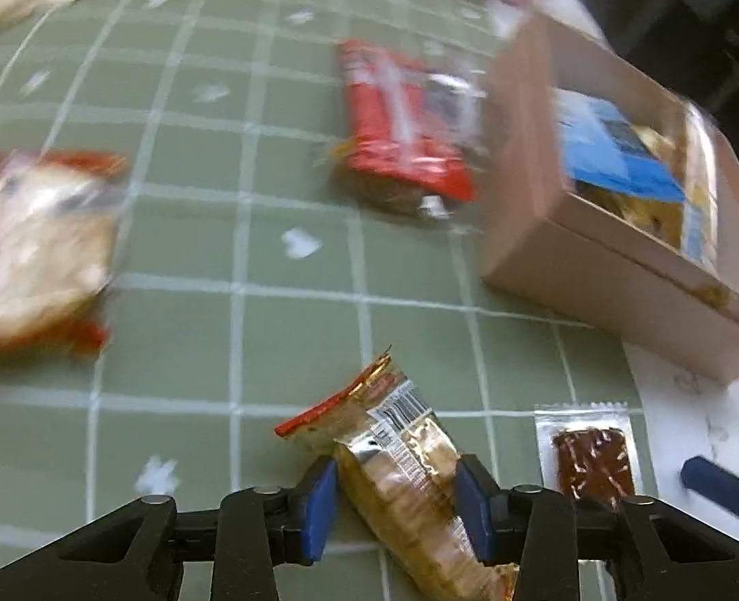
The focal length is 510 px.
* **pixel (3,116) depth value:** 19.6 centimeters
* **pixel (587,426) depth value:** 21.6 centimeters
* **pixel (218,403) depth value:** 16.9 centimeters
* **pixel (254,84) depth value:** 25.8 centimeters
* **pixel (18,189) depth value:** 15.9 centimeters
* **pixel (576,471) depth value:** 19.7 centimeters
